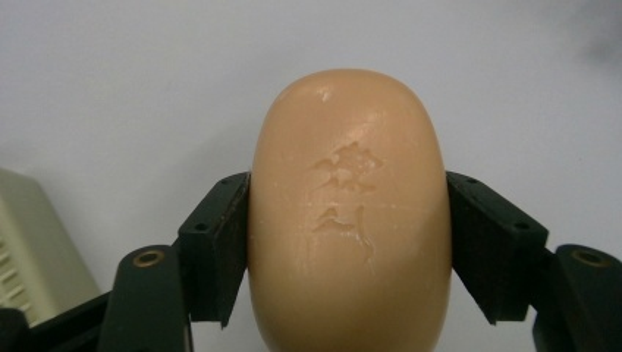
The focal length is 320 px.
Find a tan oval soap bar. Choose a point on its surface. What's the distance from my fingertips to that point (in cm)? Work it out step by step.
Where the fingertips would meet: pixel (338, 197), depth ≈ 11.4 cm
Tan oval soap bar: pixel (351, 238), depth ≈ 7.3 cm
Ahead = object depth - fingertip depth = 7.3 - 11.4 = -4.1 cm
Right of the fingertips ≈ 0.0 cm
Down from the fingertips ≈ 0.7 cm
Distance = √(ahead² + right² + down²) = √((-4.1)² + 0.0² + 0.7²) = 4.2 cm
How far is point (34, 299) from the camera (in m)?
0.13
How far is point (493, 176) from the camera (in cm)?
17.8
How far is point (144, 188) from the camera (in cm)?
17.9
